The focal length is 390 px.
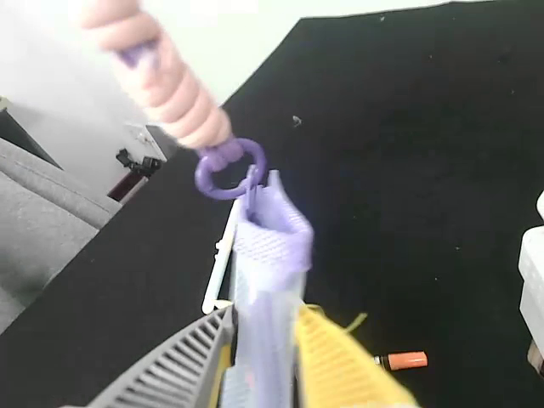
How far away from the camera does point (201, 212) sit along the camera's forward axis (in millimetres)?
469

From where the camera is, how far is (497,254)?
0.984ft

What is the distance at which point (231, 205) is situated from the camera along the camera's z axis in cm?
45.4

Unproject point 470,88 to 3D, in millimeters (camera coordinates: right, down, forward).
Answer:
(223, -120, 416)

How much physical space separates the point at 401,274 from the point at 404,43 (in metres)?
0.336

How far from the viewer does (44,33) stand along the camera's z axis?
1519 millimetres

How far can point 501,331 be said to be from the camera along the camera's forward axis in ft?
0.876

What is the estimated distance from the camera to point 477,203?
1.092 feet

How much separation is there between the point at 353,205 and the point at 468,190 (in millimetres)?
102

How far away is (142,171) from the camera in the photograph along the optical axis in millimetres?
1924

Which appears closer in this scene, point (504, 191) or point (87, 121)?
point (504, 191)

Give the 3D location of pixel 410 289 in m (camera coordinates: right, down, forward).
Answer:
(0.119, 0.071, 0.312)

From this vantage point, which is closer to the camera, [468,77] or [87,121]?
[468,77]

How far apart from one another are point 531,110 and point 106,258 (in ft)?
1.625

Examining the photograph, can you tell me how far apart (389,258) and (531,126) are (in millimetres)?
183

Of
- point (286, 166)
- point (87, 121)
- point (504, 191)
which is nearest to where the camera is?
point (504, 191)

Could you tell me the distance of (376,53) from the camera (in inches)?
20.60
